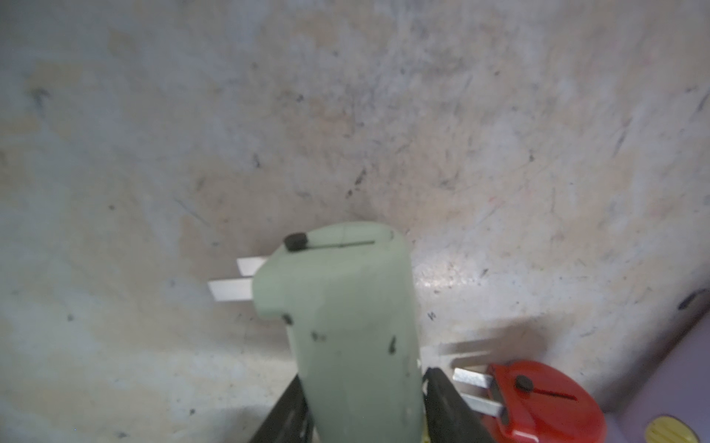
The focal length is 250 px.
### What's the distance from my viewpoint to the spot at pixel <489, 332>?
102mm.

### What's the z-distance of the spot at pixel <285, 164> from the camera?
70mm.

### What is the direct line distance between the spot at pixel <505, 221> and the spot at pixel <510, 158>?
19mm.

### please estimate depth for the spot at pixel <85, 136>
63mm.

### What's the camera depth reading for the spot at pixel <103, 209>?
71mm.

